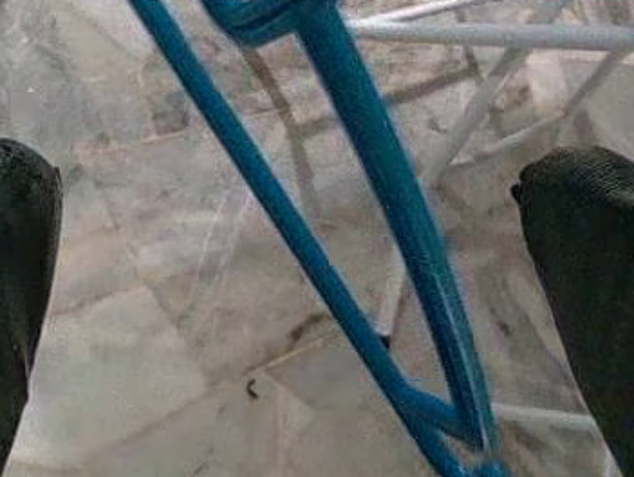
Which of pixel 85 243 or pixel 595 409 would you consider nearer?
pixel 595 409

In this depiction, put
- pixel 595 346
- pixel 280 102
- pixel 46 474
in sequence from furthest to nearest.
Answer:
pixel 280 102 → pixel 46 474 → pixel 595 346

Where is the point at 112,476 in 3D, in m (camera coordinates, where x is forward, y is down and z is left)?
(0.785, 0.252, 0.218)

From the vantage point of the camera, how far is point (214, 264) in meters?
0.891

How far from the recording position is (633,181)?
3.50 inches

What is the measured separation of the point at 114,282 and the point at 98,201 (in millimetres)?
95

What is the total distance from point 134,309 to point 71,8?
0.369 metres

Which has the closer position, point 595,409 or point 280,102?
point 595,409

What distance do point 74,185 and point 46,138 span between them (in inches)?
2.45

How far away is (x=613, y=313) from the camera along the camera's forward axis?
86 mm

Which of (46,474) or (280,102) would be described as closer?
(46,474)

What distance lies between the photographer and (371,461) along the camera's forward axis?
970 millimetres

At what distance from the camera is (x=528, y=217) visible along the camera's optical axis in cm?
10.9

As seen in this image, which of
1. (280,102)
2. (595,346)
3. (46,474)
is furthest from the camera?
(280,102)

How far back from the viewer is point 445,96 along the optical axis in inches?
46.62

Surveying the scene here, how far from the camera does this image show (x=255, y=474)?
877 mm

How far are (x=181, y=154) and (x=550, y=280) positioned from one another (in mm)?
822

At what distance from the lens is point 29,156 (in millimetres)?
92

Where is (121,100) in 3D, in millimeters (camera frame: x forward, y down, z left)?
(857, -166, 236)

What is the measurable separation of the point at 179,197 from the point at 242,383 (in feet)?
0.769

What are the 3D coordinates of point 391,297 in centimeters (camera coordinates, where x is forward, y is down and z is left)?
(97.7, 7.4, -9.3)

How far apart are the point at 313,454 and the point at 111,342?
0.955 feet

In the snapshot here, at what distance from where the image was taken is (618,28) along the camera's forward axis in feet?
2.247
